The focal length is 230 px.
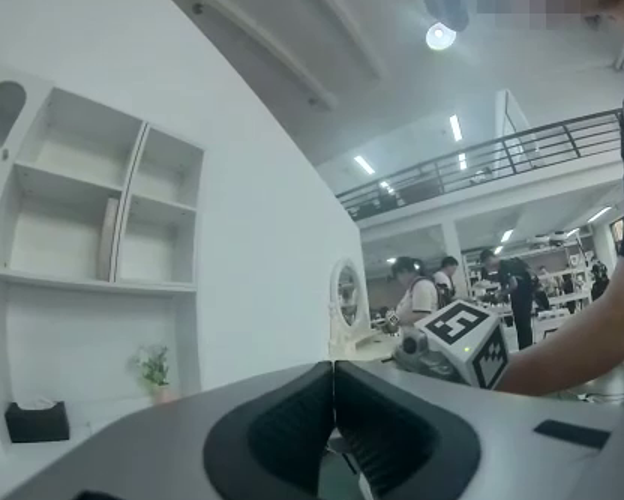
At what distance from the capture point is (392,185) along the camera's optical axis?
4930mm

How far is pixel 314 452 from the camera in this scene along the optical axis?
0.077 metres

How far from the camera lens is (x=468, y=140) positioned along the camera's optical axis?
4.181 m

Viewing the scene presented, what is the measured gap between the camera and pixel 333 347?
70.67 inches

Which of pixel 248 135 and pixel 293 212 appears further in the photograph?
pixel 293 212

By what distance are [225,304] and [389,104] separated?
16.995 feet

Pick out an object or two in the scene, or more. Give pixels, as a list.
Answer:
- shelved wall (71, 251)

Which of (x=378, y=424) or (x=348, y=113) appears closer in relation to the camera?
(x=378, y=424)

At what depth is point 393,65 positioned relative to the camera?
3.680 meters

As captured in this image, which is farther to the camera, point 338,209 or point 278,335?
point 338,209

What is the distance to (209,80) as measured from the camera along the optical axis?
4.395 feet

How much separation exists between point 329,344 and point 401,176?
4382 mm

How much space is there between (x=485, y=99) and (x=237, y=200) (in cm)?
556.4

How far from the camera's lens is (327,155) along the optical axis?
5.408 metres

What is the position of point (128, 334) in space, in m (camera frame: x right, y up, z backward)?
(-0.745, -0.333, -0.749)

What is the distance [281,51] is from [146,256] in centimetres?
497.4

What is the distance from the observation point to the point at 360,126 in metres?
4.806

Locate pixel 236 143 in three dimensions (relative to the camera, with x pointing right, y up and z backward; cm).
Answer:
(-52.6, 73.3, -145.0)
